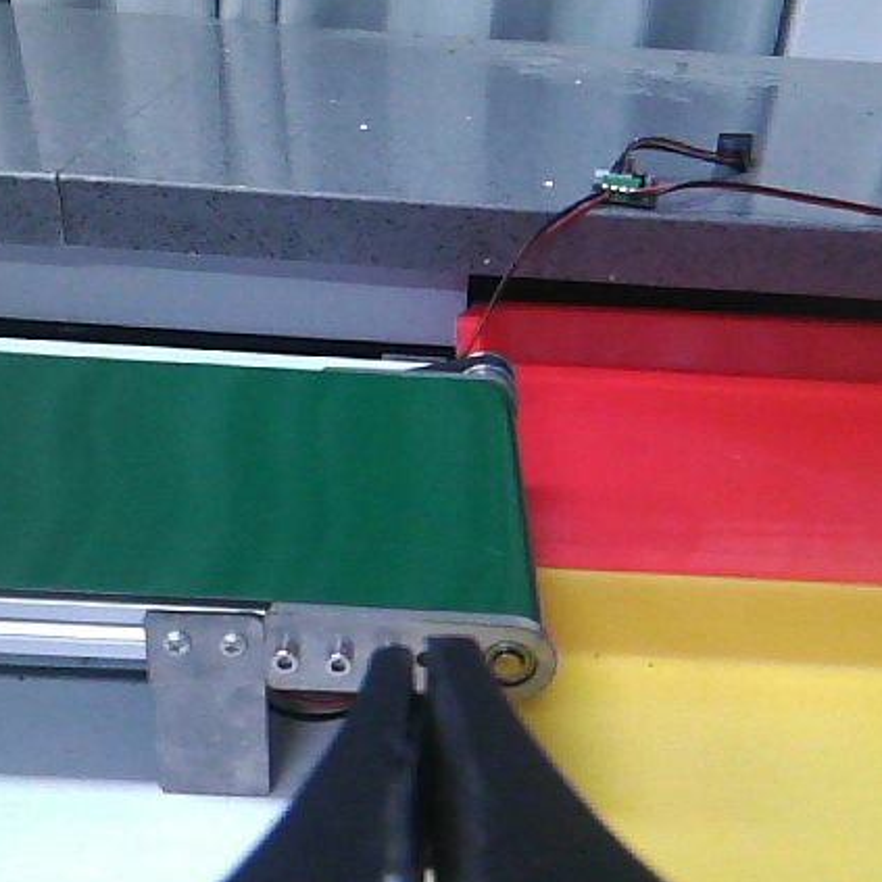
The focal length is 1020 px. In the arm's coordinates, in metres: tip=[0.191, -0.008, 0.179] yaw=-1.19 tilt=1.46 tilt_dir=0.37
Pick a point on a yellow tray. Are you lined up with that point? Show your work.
Yellow tray: pixel (843, 741)
Going straight down, the gripper lands: below the image
Error right in the image ≈ 0.144 m
Error up in the image ≈ 0.173 m
Image right, in the arm's axes = (cos(yaw), sin(yaw)) = (cos(-1.19), sin(-1.19)) = (0.372, -0.928)
Image up, in the arm's axes = (-sin(yaw), cos(yaw)) = (0.928, 0.372)
Move = error right * image right + error up * image up = 0.144 * (0.372, -0.928) + 0.173 * (0.928, 0.372) = (0.214, -0.069) m
Target = tip + move = (0.191, -0.008) + (0.214, -0.069) = (0.405, -0.077) m
Length of the move = sqrt(0.214^2 + (-0.069)^2) = 0.225 m
Lined up (within 0.02 m)? 0.225 >= 0.02, so no
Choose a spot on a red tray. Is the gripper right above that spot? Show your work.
Red tray: pixel (757, 470)
Going straight down, the gripper lands: below the image
Error right in the image ≈ 0.166 m
Error up in the image ≈ 0.349 m
Image right, in the arm's axes = (cos(yaw), sin(yaw)) = (cos(-1.19), sin(-1.19)) = (0.372, -0.928)
Image up, in the arm's axes = (-sin(yaw), cos(yaw)) = (0.928, 0.372)
Move = error right * image right + error up * image up = 0.166 * (0.372, -0.928) + 0.349 * (0.928, 0.372) = (0.386, -0.024) m
Target = tip + move = (0.191, -0.008) + (0.386, -0.024) = (0.577, -0.032) m
Length of the move = sqrt(0.386^2 + (-0.024)^2) = 0.387 m
Lined up (within 0.02 m)? 0.387 >= 0.02, so no
